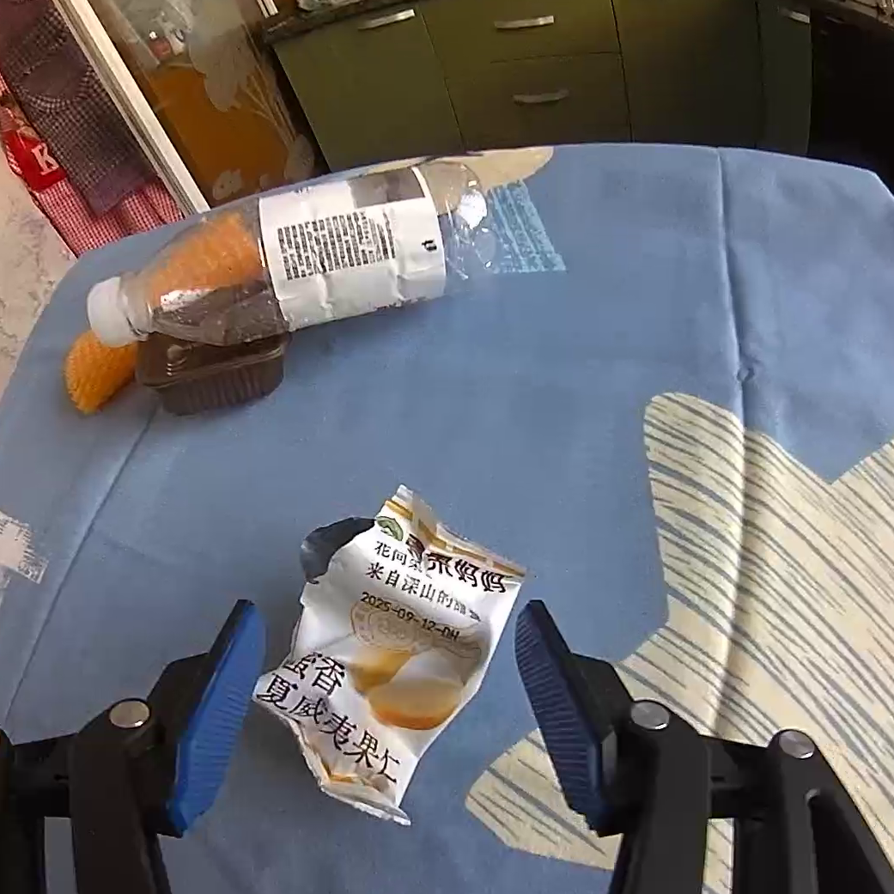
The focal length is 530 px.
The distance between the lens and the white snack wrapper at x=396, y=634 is 13 centimeters.
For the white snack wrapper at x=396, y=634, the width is 5 centimeters.
